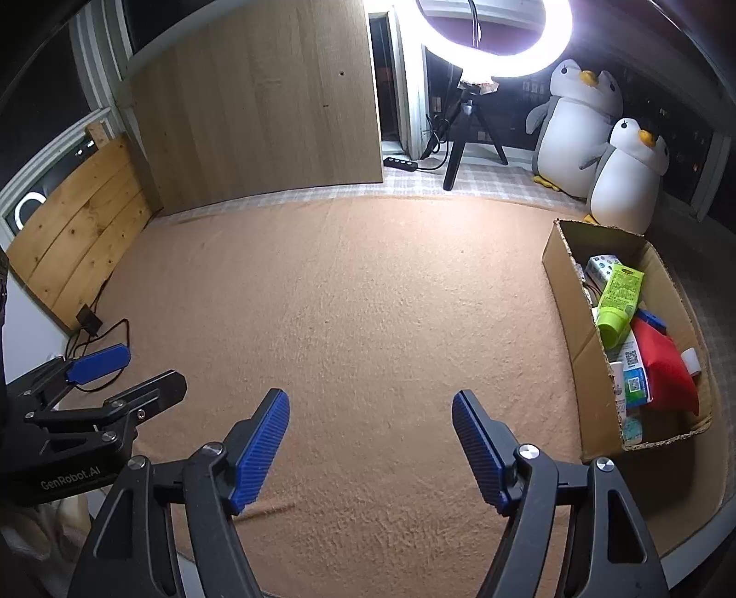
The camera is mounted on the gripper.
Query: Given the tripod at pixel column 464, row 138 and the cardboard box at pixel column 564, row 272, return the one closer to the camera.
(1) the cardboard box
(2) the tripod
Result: 1
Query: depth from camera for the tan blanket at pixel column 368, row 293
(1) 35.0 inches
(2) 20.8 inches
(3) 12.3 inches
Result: 3
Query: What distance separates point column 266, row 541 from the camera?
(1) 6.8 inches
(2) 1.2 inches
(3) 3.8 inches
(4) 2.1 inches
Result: 1
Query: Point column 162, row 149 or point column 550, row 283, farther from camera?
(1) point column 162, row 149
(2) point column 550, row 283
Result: 1
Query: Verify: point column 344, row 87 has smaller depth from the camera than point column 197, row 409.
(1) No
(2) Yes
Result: 1
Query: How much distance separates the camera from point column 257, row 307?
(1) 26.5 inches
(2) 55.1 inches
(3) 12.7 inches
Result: 3
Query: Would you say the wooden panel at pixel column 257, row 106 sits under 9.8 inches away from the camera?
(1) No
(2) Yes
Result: 1
